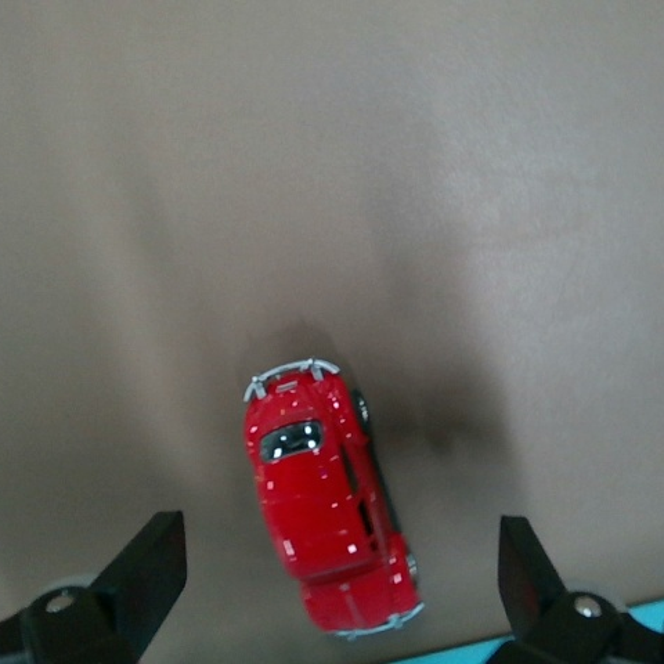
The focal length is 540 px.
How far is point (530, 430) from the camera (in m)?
0.21
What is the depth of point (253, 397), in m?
0.20
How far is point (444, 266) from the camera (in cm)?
20.6
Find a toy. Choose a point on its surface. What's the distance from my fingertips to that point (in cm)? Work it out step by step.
Where the fingertips would meet: pixel (346, 529), depth ≈ 16.4 cm
Toy: pixel (331, 519), depth ≈ 18.1 cm
Forward = object depth - fingertip depth = 18.1 - 16.4 = 1.7 cm
Right of the fingertips ≈ -0.6 cm
Down from the fingertips ≈ 0.3 cm
Distance = sqrt(forward^2 + right^2 + down^2) = sqrt(1.7^2 + (-0.6)^2 + 0.3^2) = 1.8 cm
